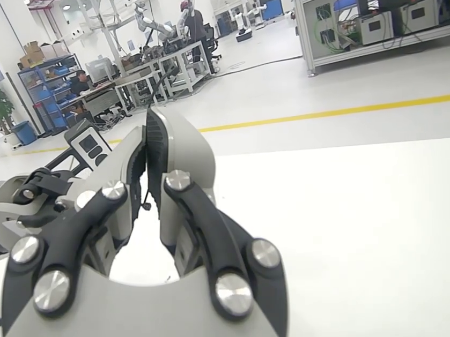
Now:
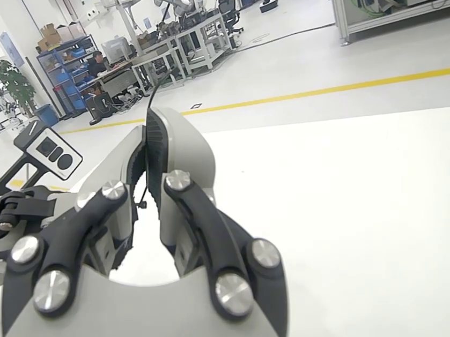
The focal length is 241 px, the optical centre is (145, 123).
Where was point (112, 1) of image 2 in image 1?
[97, 23]
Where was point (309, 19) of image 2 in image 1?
[280, 51]
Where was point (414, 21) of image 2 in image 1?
[369, 58]
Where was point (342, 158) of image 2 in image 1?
[310, 185]
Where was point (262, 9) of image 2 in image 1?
[238, 39]
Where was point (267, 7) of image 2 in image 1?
[243, 37]
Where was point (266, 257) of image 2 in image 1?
on the gripper
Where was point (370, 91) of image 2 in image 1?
[334, 119]
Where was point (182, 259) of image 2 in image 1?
on the gripper
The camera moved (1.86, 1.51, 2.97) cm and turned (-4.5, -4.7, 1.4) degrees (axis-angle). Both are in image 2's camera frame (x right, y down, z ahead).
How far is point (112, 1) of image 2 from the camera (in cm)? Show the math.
Same point in image 1: (97, 23)
Lens distortion: small
With the camera's turn undone = (97, 23) rotated by (4.5, 4.7, -1.4) degrees = (113, 3)
Shift in y = 3 - 1 = 2 px, too small to triangulate
Depth ≈ 427.9 cm
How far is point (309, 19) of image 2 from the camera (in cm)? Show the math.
Same point in image 1: (280, 51)
Lens distortion: small
With the camera's turn undone = (280, 51) rotated by (4.5, 4.7, -1.4) degrees = (310, 22)
Shift in y = 22 - 19 = 3 px, too small to triangulate
Depth ≈ 396.2 cm
